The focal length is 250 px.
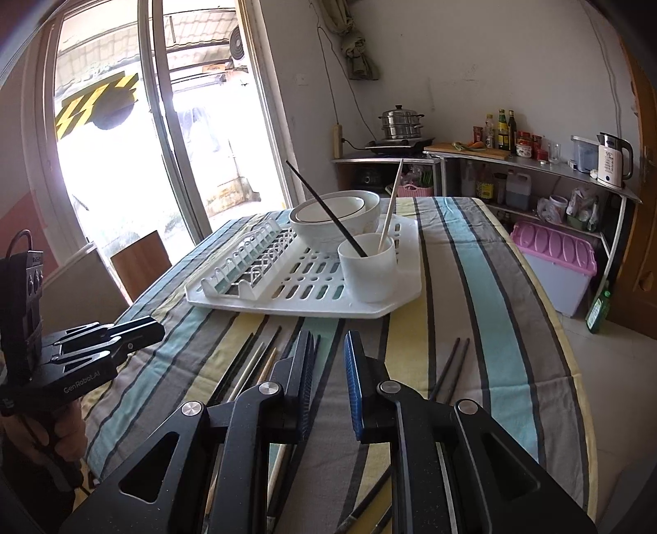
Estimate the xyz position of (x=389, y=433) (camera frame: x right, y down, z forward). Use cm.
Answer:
(1.9, 4.9, 6.5)

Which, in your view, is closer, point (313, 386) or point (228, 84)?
point (313, 386)

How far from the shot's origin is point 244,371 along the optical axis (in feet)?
0.829

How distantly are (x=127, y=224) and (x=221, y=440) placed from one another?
1368 millimetres

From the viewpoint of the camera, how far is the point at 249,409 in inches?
2.60

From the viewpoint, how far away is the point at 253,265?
1.477 ft

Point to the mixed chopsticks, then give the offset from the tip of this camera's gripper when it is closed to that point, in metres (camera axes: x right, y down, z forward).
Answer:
[255,365], offset (-0.080, 0.062, 0.130)

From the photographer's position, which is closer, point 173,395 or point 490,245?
point 173,395

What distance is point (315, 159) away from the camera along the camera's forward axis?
147.6cm

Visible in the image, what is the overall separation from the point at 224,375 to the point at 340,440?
0.149 meters

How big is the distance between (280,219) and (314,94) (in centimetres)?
117.9

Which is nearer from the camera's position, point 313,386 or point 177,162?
point 313,386

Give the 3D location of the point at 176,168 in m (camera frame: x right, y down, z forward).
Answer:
(-0.771, -0.551, 1.044)

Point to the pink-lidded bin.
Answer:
(554, 255)

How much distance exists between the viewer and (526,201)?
1.064m

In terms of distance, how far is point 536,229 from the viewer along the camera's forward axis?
1.042 meters

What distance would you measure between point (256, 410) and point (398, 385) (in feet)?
0.155

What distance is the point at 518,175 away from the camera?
103.2 cm

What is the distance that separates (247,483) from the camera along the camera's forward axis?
0.041m
